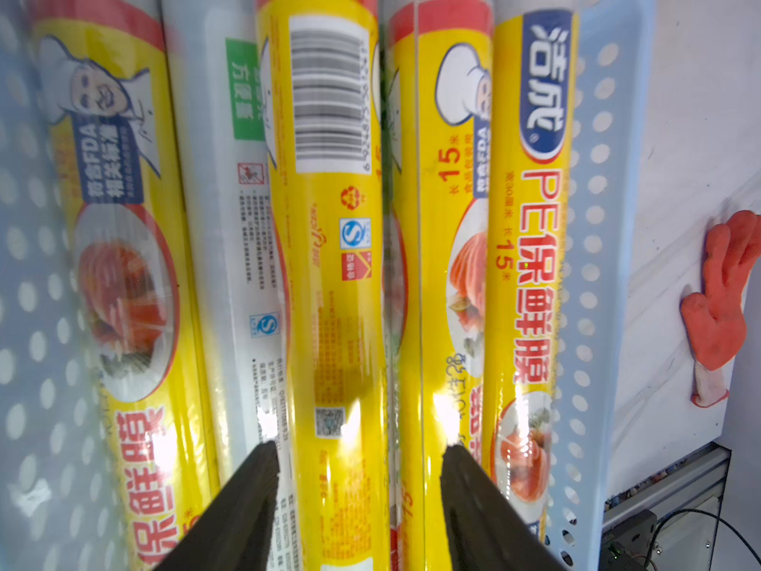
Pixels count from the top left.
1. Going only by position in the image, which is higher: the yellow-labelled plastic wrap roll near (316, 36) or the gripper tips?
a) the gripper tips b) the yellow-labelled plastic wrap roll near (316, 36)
b) the yellow-labelled plastic wrap roll near (316, 36)
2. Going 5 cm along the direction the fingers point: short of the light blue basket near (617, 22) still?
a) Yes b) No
a) Yes
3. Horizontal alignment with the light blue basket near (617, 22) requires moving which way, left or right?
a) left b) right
b) right
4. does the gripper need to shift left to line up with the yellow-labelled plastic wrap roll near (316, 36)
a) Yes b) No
a) Yes
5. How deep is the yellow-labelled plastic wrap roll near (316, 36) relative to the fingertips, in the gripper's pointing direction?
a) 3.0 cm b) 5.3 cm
b) 5.3 cm
